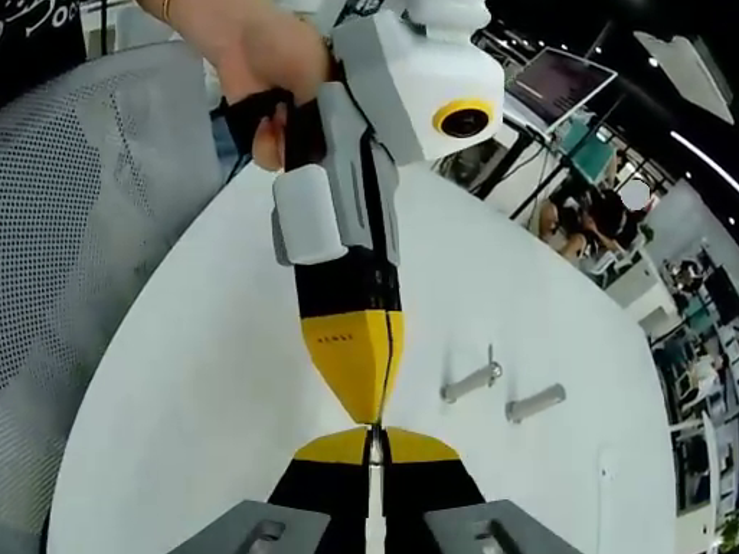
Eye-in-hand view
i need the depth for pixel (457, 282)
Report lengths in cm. Depth: 35.8 cm.
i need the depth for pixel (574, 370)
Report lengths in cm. Depth: 37.1 cm.
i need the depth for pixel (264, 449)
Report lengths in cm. Depth: 16.6 cm.
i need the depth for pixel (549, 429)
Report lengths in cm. Depth: 28.1 cm.
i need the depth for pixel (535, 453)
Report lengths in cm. Depth: 25.1 cm.
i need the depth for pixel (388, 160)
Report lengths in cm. Depth: 15.2 cm.
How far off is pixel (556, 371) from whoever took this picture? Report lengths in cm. About 34.9 cm from the camera.
